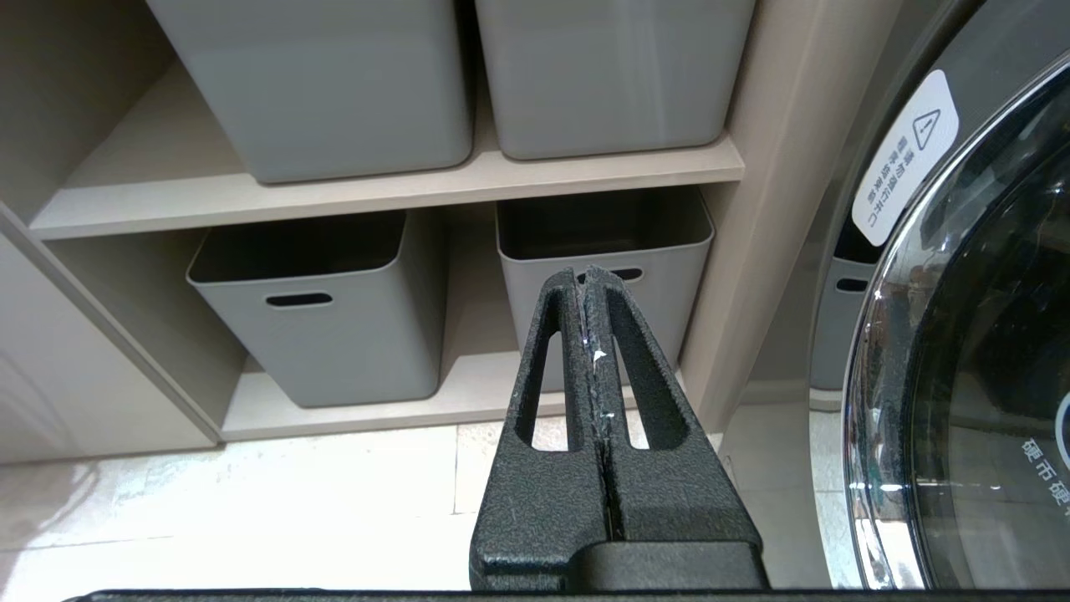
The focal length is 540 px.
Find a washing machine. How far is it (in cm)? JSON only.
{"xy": [941, 339], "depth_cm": 32.7}
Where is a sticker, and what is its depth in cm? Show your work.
Location: (923, 132)
Edges: (859, 228), (949, 93)
Apparent size = sqrt((949 - 859)^2 + (228 - 93)^2) = 162 px
True size: about 9.4 cm
Depth = focal length * true size / apparent size = 540 * 9.4 / 162 = 31.3 cm
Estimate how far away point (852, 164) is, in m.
0.366
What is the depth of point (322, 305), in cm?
65.3
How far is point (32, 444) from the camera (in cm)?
77.9
